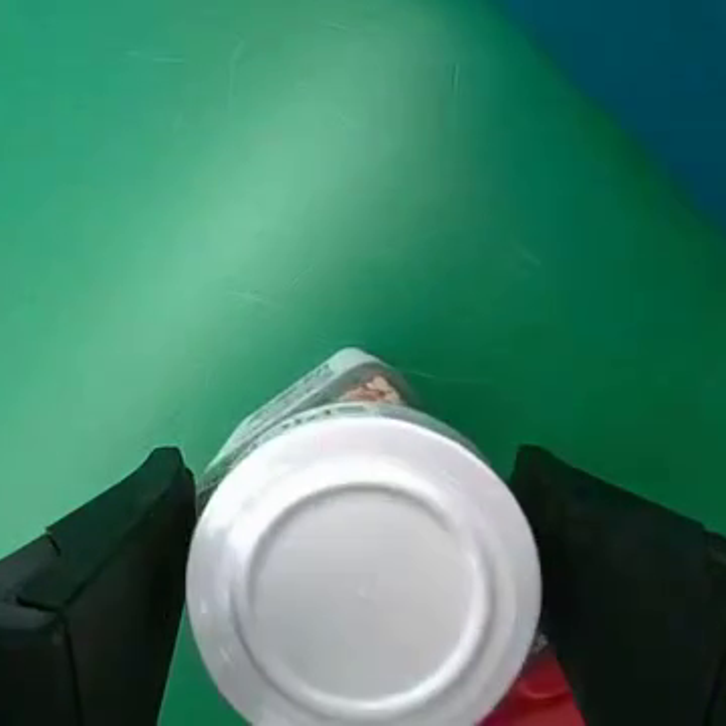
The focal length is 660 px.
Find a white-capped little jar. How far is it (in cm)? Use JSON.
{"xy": [364, 581], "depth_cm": 8.3}
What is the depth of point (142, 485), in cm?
8.9
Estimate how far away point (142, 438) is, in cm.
19.2
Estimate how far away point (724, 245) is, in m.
0.18
